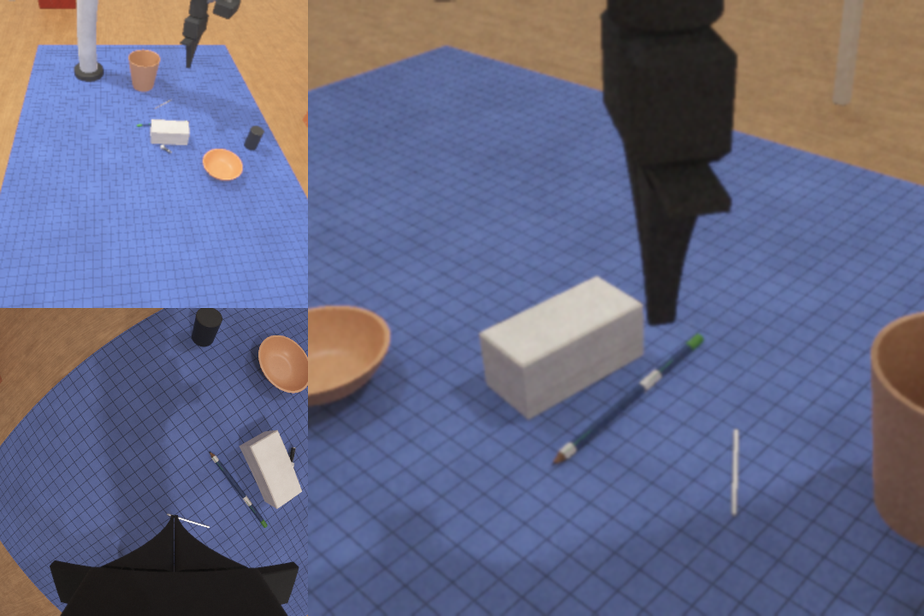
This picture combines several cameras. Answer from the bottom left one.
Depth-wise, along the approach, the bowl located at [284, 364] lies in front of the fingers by 12.6 cm.
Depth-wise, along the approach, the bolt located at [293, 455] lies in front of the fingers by 12.1 cm.
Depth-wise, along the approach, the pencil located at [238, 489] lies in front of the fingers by 12.1 cm.
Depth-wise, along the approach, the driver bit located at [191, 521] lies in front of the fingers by 12.3 cm.
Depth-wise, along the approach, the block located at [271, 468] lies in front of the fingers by 8.6 cm.
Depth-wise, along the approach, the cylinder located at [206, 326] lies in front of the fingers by 7.1 cm.
